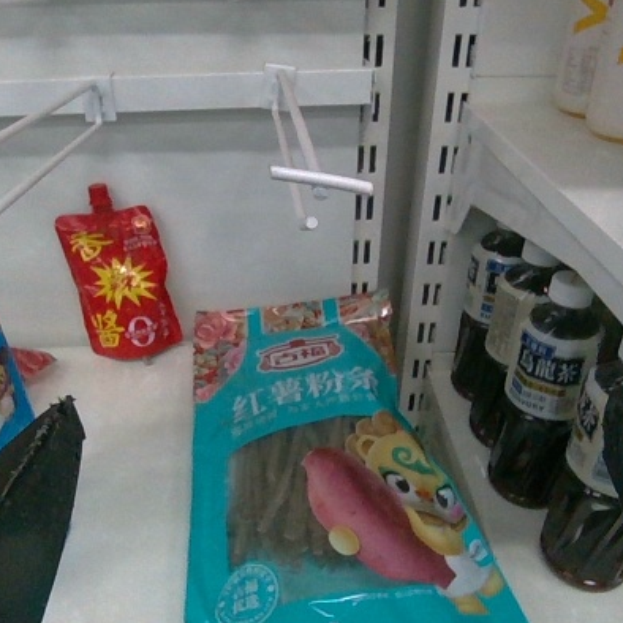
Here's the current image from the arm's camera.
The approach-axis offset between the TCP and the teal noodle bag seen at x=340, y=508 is 21 cm.
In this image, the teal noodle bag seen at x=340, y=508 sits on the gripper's right.
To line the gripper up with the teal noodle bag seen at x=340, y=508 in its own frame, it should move 3 cm to the right and 27 cm down.
